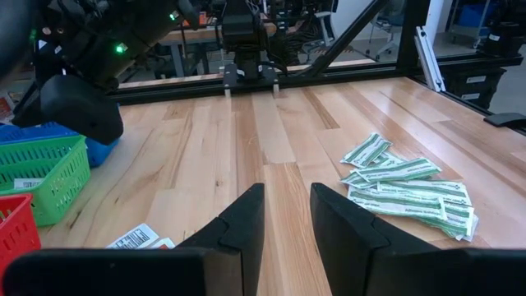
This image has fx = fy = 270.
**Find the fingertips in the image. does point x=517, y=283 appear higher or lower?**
lower

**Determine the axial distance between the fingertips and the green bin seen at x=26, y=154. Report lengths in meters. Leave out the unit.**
0.216

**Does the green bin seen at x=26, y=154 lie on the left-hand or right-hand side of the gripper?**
left

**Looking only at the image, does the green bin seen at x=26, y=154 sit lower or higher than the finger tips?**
higher

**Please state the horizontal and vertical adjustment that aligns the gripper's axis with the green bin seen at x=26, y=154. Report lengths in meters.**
0.315 left, 0.065 down

